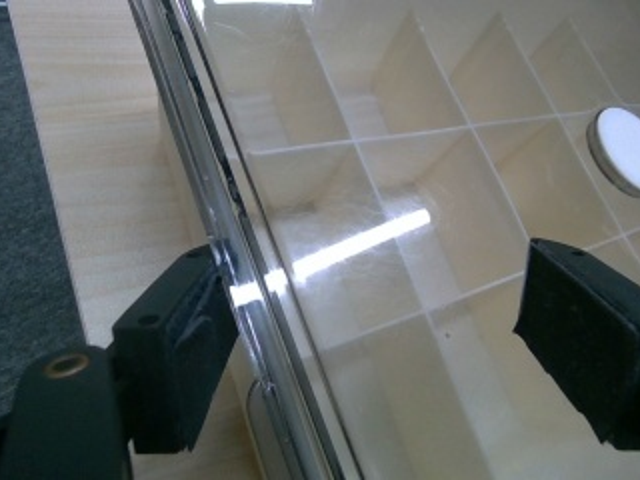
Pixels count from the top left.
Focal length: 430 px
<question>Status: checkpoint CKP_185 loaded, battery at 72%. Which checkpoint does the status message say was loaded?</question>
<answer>The loaded checkpoint is CKP_185.</answer>
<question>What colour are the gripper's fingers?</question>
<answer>Black</answer>
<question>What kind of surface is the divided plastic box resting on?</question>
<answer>A light wood-grain surface</answer>
<question>Next, the distance between the round white disc near <629, 151> and the point at <483, 285>.</question>
<answer>7.7 cm</answer>
<question>From this vantage point, how far off is the round white disc near <629, 151>?</question>
<answer>14.6 cm</answer>
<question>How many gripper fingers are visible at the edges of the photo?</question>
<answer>Two gripper fingers are visible.</answer>
<question>In the actual world, the point at <549, 65> is how far from the point at <395, 175>?</question>
<answer>13.9 cm</answer>
